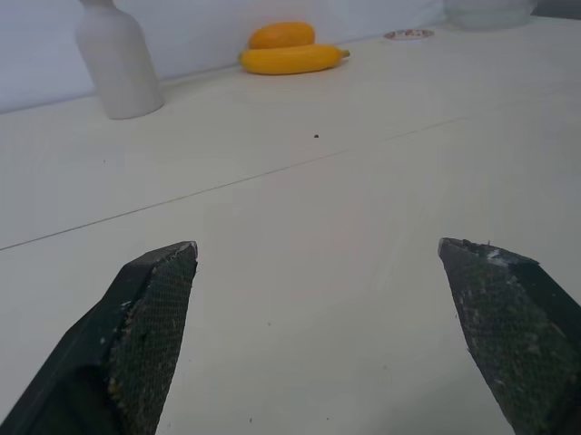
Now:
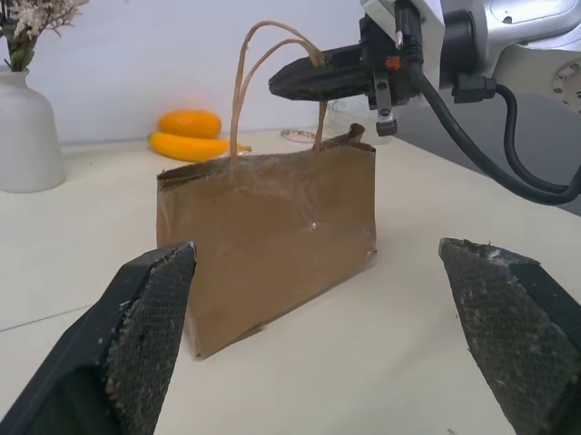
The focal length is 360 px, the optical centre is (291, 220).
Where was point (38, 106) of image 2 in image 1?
[127, 26]
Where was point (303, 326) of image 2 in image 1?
[426, 209]
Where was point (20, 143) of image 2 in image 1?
[116, 66]
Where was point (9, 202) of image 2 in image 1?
[115, 127]
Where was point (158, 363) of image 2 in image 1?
on the gripper
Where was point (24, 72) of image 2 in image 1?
out of view
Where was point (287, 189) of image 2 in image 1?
moved
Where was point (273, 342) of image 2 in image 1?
[387, 226]
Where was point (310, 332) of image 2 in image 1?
[437, 215]
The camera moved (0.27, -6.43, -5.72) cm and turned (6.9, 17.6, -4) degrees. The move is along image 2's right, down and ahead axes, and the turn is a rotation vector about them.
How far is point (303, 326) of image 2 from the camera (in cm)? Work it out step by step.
Match in image 1: (426, 209)
Lens distortion: small
With the camera's turn undone = (426, 209) rotated by (-6.9, -17.6, 4) degrees = (309, 257)
Parallax in y = 257 - 326 = -69 px
Pixels from centre = 257 - 220 = 37 px
Depth = (focal length * move down - pixels from centre * move ahead) / parallax = (360 * (-6.43) - 37 * (-5.72)) / (-69) = (-2314.8 - (-211.64)) / (-69) = -2103.16 / (-69) = 30.5 cm
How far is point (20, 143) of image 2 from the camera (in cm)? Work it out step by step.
Match in image 1: (116, 66)
Lens distortion: too large to triangulate
Depth by eye ~ 42.1 cm
